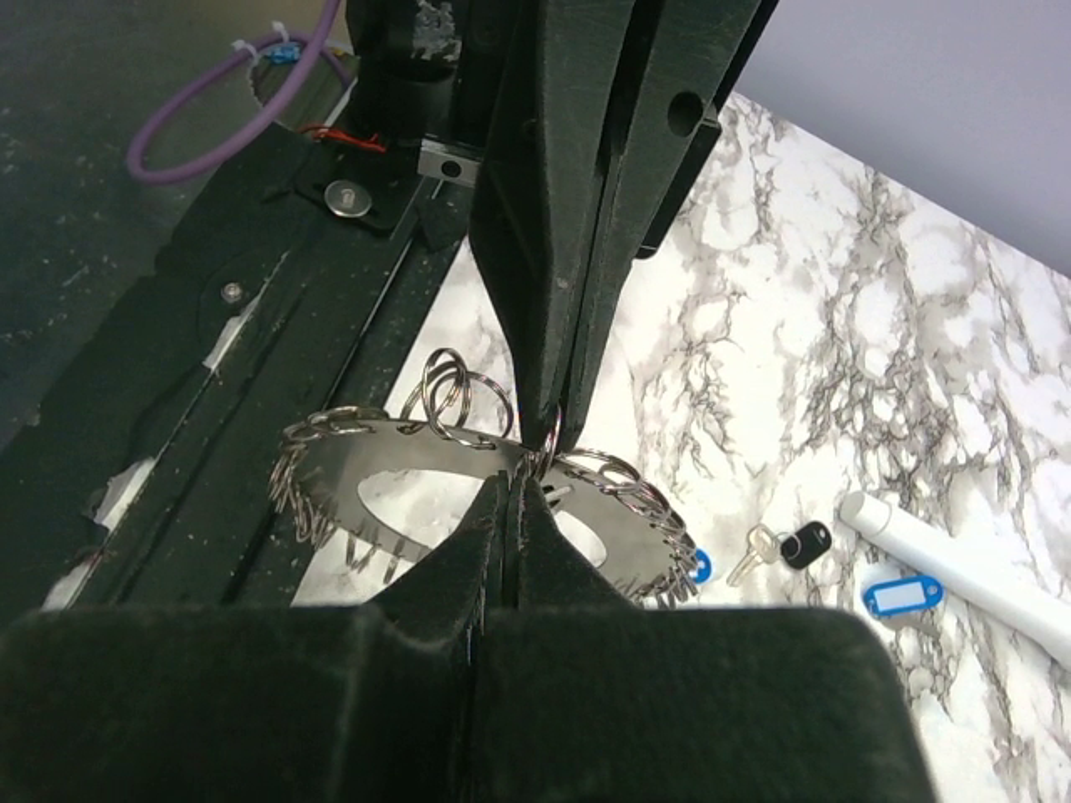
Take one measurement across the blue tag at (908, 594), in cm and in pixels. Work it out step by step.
True span ≈ 5.1 cm
Edges: (865, 604), (942, 588)
Span in the image = √((942 − 865)² + (604 − 588)²) = 79 px
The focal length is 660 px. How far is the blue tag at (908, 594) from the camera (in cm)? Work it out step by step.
Distance = focal length × true span ÷ span in the image = 660 × 5.1 ÷ 79 = 42.6 cm
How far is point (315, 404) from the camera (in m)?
0.378
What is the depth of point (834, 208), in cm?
62.1
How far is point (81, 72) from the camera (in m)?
0.410
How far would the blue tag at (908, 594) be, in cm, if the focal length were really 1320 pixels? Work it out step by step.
Distance = focal length × true span ÷ span in the image = 1320 × 5.1 ÷ 79 = 85.2 cm
